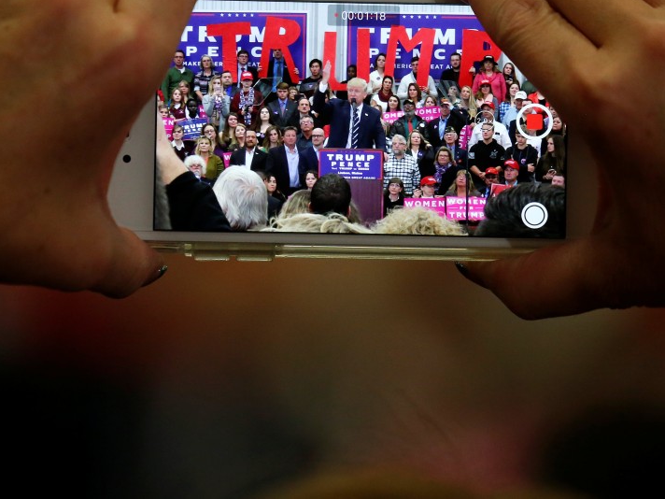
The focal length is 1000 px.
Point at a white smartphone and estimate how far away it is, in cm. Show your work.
Position in the image: (348, 148)
Edges: (138, 118), (584, 150)
Apparent size = √((584 − 138)² + (150 − 118)²) = 447 px
Real size ≈ 12.7 cm
Depth = focal length × real size ÷ apparent size = 1000 × 12.7 ÷ 447 = 28.4 cm
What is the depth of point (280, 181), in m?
0.282
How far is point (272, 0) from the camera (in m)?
0.283
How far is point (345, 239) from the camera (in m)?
0.279
